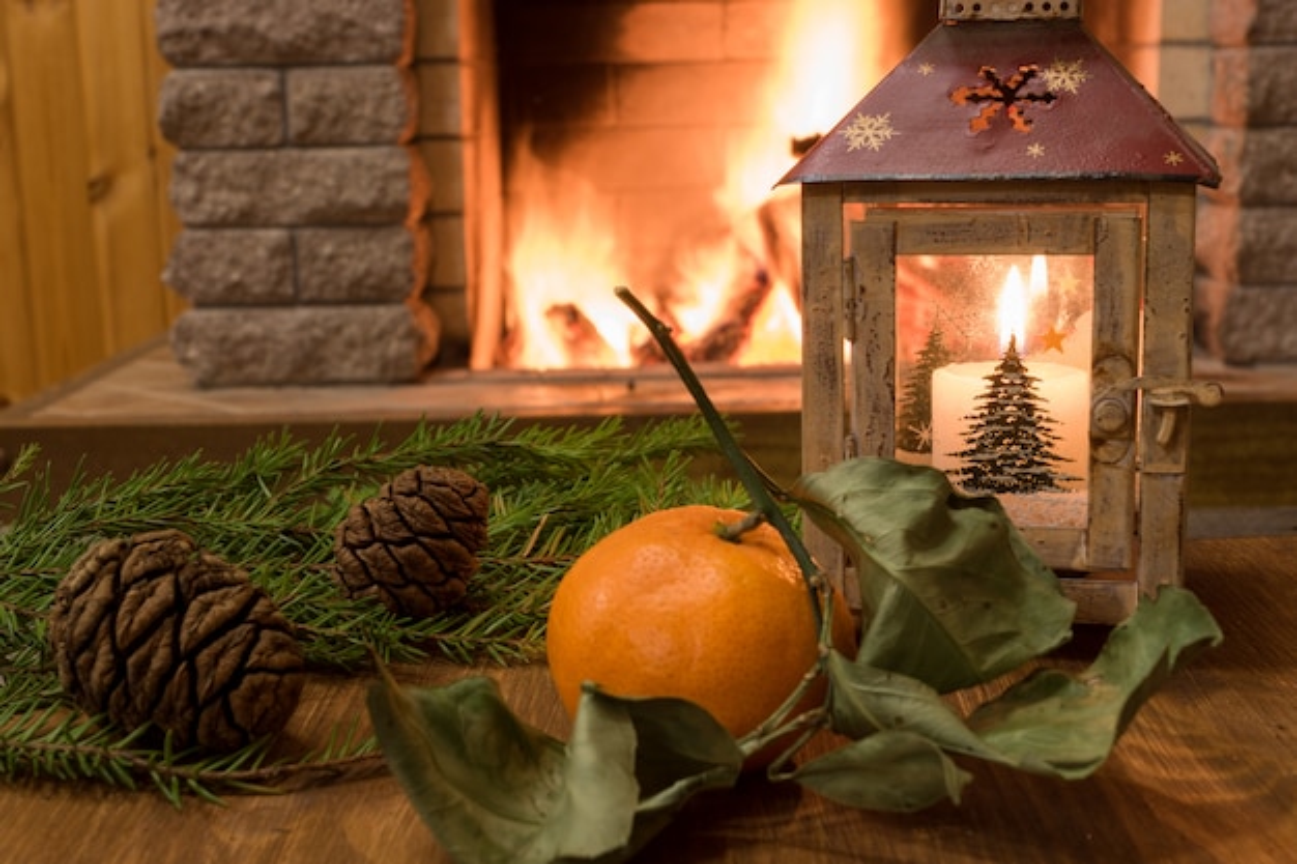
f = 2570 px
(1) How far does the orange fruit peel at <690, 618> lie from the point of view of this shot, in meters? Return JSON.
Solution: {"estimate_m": 0.672}
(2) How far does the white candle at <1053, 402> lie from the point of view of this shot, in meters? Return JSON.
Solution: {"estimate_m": 0.780}
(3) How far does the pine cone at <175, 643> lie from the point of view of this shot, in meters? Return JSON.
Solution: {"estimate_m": 0.692}
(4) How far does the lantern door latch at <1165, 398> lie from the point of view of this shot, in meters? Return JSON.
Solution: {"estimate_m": 0.765}
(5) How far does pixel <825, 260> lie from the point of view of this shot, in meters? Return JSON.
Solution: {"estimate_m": 0.782}
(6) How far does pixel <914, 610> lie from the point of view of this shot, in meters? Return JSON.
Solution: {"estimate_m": 0.657}
